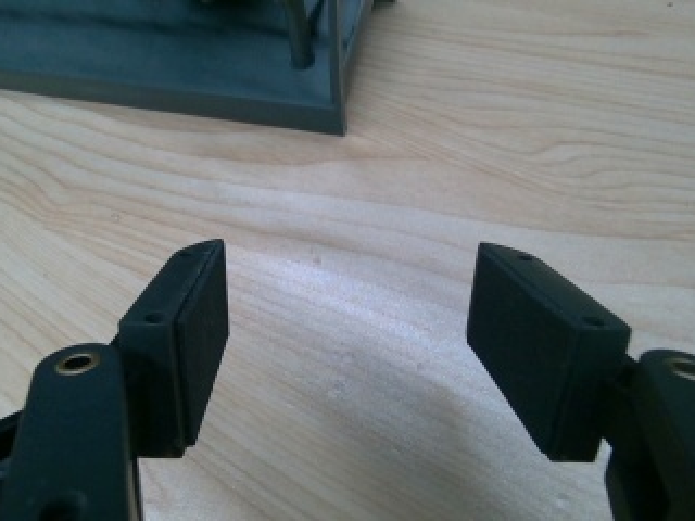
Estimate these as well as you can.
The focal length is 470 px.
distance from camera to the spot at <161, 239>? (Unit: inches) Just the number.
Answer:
6.3
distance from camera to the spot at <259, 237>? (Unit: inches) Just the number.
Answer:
6.2
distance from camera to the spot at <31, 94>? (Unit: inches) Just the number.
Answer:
8.4
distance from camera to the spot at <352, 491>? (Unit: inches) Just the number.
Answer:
4.6
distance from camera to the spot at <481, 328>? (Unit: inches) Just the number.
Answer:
4.0
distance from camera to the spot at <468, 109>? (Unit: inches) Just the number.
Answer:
7.2
